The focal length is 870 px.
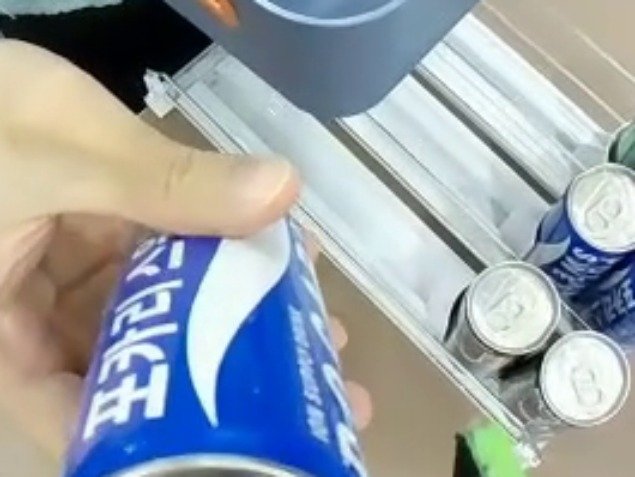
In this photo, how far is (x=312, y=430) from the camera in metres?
0.135

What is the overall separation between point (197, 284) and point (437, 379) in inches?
17.11

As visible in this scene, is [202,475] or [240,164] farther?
[240,164]

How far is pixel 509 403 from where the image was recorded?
1.805 ft

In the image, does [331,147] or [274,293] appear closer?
[274,293]

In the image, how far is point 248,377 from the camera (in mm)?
142

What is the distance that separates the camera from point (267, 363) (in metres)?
0.148

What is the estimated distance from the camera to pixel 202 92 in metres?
0.635

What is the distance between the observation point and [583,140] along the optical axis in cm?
62.3

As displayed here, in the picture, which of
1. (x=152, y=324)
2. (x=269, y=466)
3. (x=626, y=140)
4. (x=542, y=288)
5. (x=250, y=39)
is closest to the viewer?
(x=269, y=466)

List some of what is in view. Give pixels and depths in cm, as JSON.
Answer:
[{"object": "slim blue-and-white aluminium Pocari can", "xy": [202, 391], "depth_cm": 13.7}]

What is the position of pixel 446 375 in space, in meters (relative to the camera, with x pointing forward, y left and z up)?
(0.571, -0.087, -0.091)

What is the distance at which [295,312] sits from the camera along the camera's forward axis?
17.0 cm

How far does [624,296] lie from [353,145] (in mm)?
233

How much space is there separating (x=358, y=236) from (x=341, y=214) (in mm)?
20

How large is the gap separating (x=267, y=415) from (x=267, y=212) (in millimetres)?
65

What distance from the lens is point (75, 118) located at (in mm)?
206

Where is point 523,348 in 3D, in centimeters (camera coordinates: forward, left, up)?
(46.2, -11.3, -6.0)
